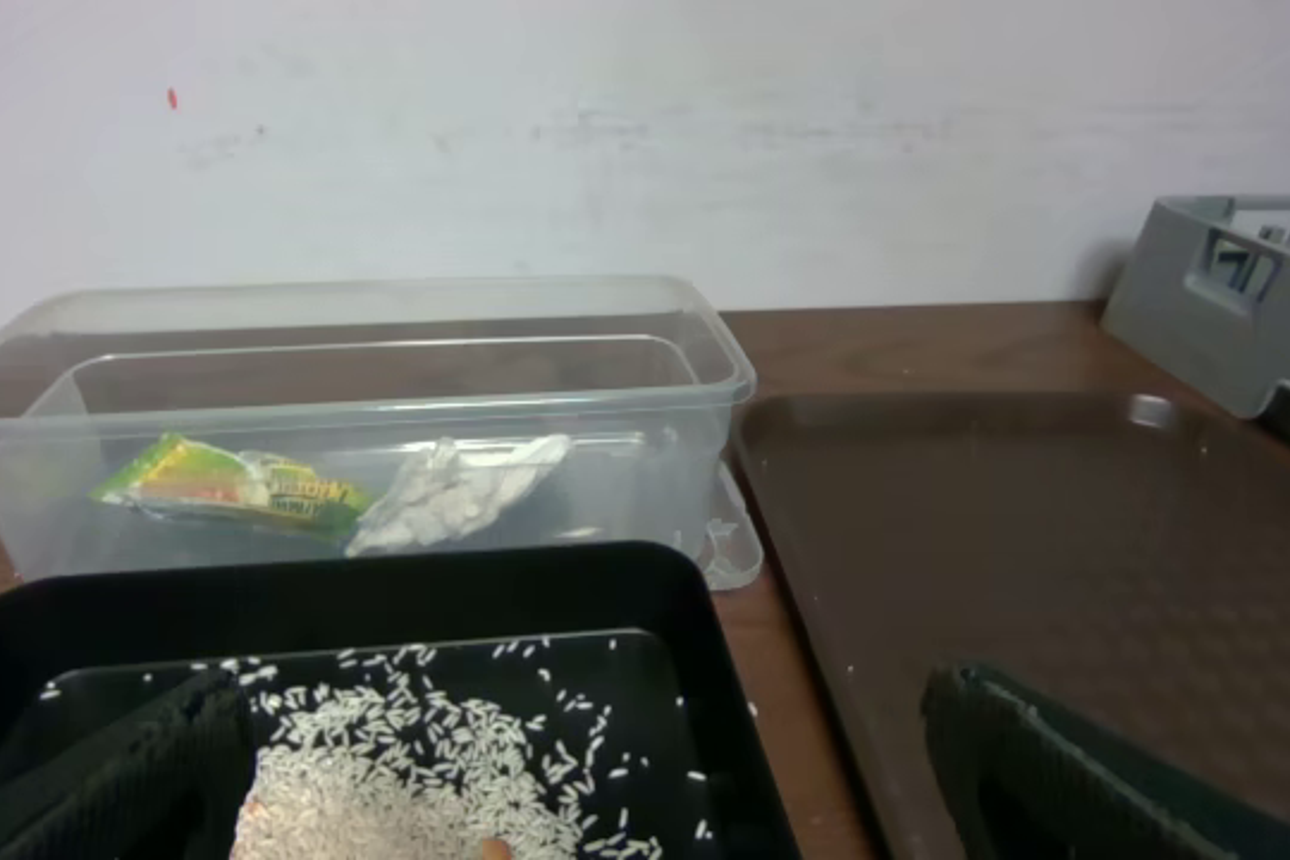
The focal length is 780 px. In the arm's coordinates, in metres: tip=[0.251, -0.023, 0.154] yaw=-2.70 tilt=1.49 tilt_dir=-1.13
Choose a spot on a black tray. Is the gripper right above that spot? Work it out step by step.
Black tray: pixel (82, 631)
Going straight down, the gripper lands: below the picture
Gap right in the picture ≈ -0.187 m
Gap up in the picture ≈ 0.149 m
Picture right, in the arm's axes = (cos(yaw), sin(yaw)) = (cos(-2.70), sin(-2.70)) = (-0.904, -0.427)
Picture up, in the arm's axes = (-sin(yaw), cos(yaw)) = (0.427, -0.904)
Move = gap right × picture right + gap up × picture up = -0.187 × (-0.904, -0.427) + 0.149 × (0.427, -0.904) = (0.233, -0.055) m
New position = tip + move = (0.251, -0.023) + (0.233, -0.055) = (0.484, -0.078) m
Length of the move = √(0.233² + (-0.055)²) = 0.239 m
Lined up (within 0.02 m)? 0.239 ≥ 0.02, so no
